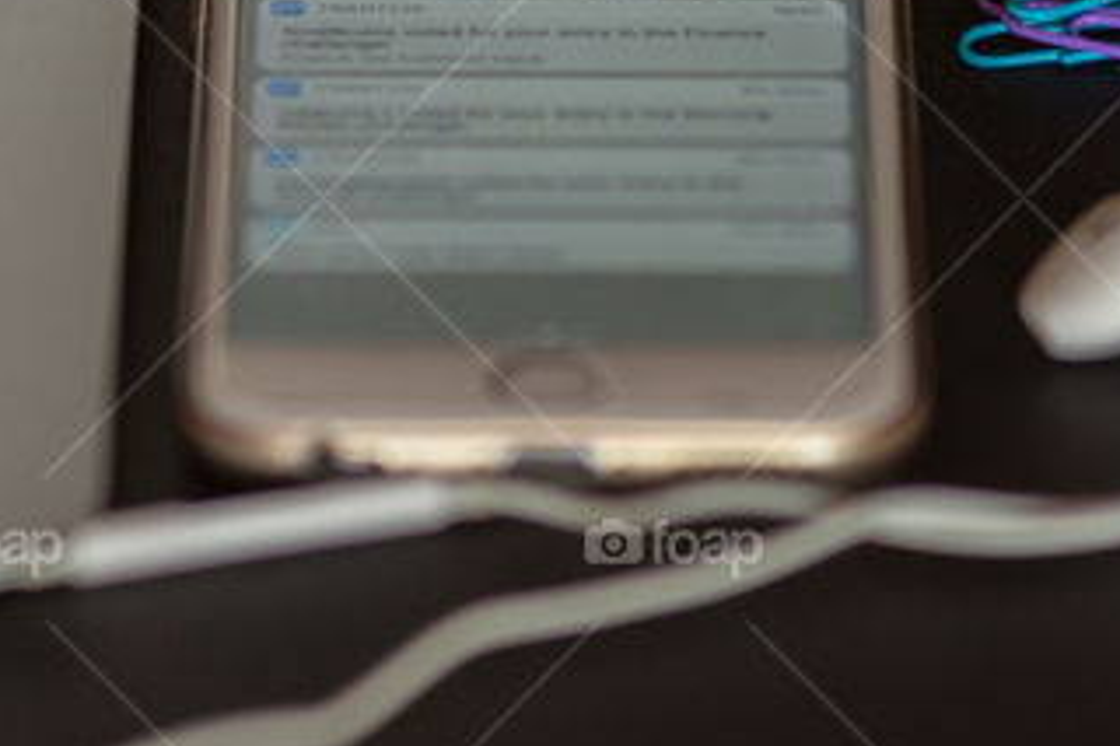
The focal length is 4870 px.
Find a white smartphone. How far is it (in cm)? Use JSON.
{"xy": [554, 138], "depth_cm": 45.6}
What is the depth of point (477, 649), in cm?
42.5
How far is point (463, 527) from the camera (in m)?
0.436
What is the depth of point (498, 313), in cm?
43.9
